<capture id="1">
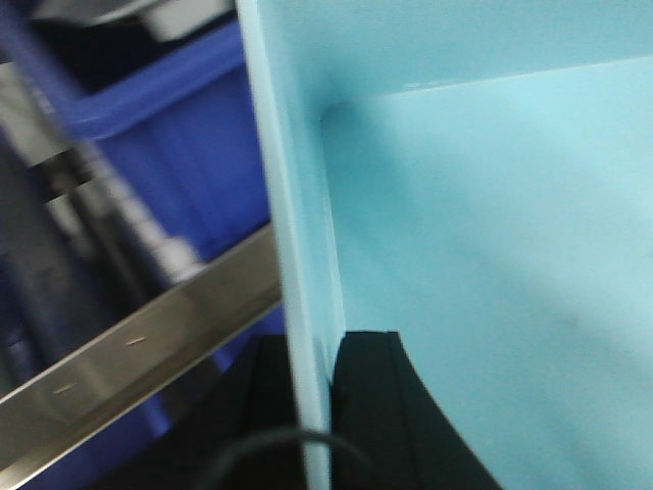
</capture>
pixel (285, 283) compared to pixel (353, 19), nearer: pixel (285, 283)
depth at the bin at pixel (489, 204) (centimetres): 18.4
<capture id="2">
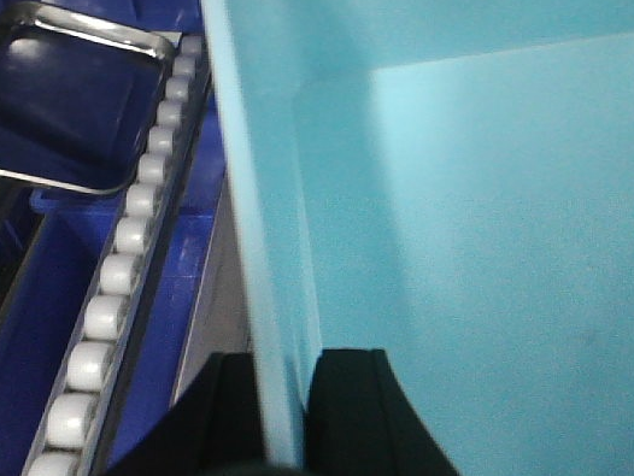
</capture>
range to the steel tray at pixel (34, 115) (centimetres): 55.2
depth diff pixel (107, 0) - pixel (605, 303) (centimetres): 34.0
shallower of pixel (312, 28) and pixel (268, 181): pixel (268, 181)
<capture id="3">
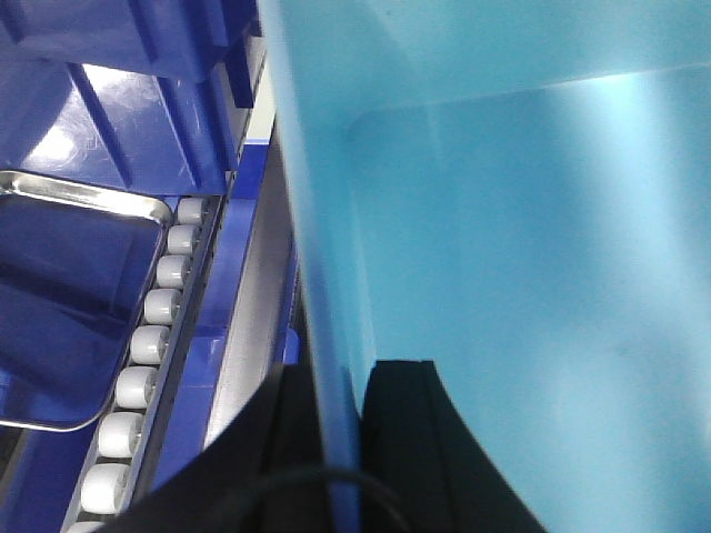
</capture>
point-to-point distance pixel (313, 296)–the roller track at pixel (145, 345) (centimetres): 36.0
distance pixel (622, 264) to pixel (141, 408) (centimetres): 34.8
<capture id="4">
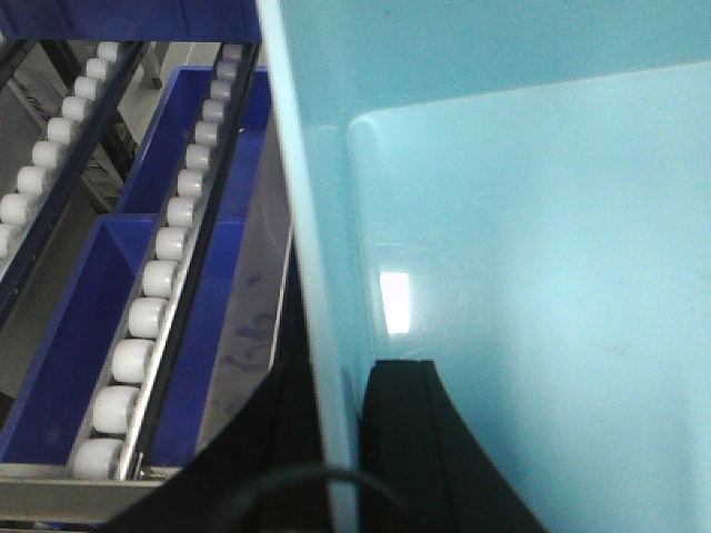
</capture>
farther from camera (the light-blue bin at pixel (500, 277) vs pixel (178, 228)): pixel (178, 228)
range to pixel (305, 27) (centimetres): 15.1
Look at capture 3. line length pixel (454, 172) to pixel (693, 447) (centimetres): 12.3
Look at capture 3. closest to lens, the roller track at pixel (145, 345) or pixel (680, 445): pixel (680, 445)
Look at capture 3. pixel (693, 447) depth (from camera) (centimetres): 18.6
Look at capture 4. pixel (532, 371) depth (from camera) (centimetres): 17.7
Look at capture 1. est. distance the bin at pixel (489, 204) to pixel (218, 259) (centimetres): 24.5
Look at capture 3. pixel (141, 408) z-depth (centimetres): 41.3
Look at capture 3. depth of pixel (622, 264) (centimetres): 19.7
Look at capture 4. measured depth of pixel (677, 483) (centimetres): 16.1
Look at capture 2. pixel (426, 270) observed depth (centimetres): 19.8
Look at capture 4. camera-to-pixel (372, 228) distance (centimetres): 19.4
